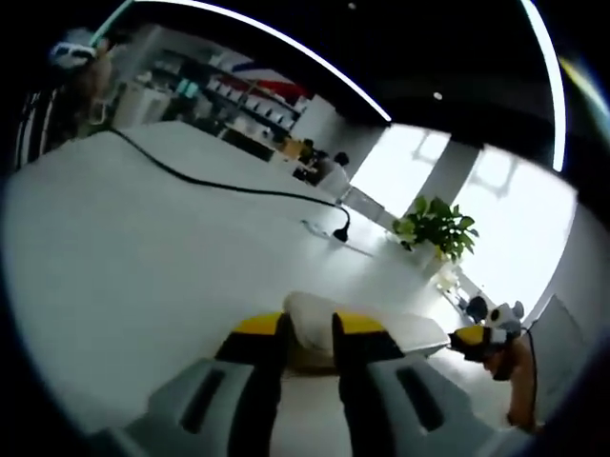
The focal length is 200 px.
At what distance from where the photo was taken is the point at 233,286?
0.464 ft

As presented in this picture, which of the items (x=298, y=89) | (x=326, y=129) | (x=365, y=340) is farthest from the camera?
(x=326, y=129)

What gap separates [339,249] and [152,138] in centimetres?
45.4

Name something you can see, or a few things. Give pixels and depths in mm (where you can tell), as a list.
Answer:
- black cable (192, 179)
- potted plant (438, 228): 794 mm
- plug (340, 230): 424 mm
- white table (144, 267): 96 mm

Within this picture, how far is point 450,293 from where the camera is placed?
0.728m

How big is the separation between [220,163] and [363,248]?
1.331ft

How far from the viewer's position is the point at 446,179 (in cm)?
240.6

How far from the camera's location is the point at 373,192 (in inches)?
144.98

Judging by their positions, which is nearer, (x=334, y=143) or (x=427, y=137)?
(x=427, y=137)

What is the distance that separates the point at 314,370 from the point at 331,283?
0.469 ft

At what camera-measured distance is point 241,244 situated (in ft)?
0.655

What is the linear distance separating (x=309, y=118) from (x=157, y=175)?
5.172m

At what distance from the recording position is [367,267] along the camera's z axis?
0.381 m

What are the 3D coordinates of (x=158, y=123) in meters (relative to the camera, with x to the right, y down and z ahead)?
(-0.463, -0.312, 0.413)

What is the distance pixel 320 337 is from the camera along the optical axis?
0.324 ft

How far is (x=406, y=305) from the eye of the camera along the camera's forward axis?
31.1 cm

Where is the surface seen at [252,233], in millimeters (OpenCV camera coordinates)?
(-70, 10, 233)

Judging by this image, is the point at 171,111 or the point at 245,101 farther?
the point at 245,101
